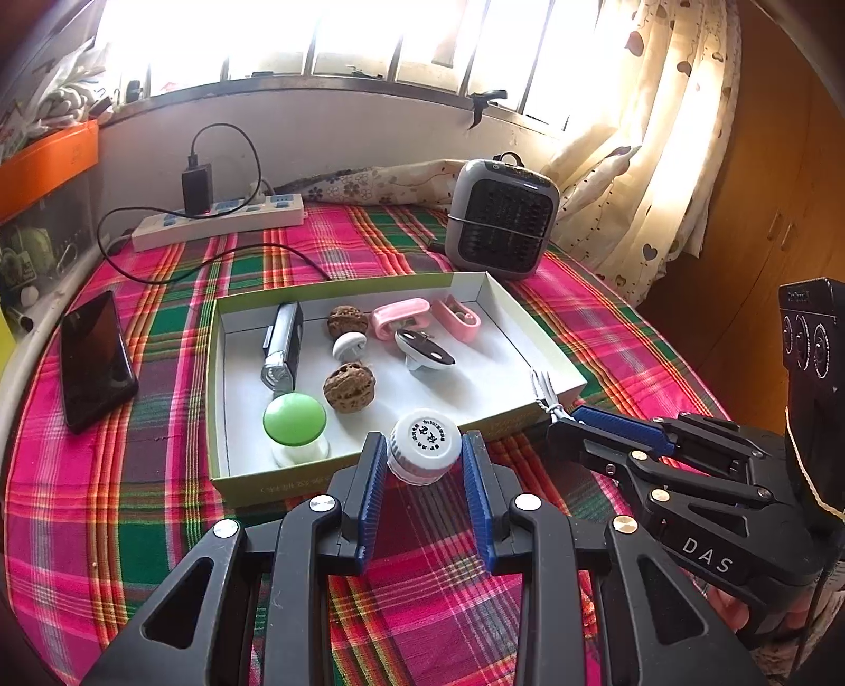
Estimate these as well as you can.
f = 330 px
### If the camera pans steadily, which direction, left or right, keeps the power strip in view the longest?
left

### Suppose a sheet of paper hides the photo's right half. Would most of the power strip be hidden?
no

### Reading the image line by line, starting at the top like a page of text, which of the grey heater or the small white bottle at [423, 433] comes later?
the small white bottle

